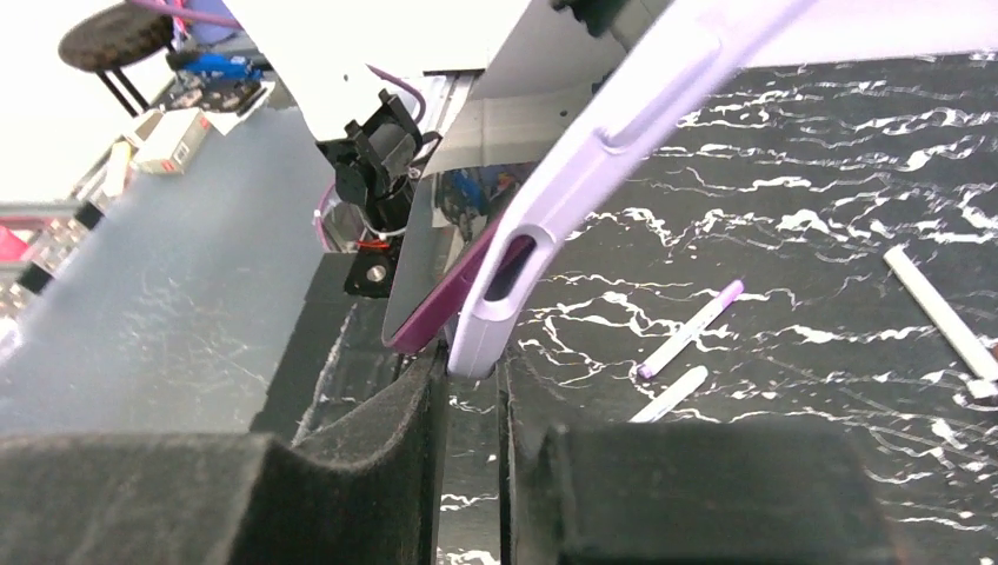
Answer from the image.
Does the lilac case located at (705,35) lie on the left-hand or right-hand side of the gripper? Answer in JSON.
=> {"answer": "right"}
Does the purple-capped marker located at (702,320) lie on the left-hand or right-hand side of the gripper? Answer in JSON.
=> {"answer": "right"}
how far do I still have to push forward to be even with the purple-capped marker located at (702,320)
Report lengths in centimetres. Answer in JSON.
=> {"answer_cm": 16.9}
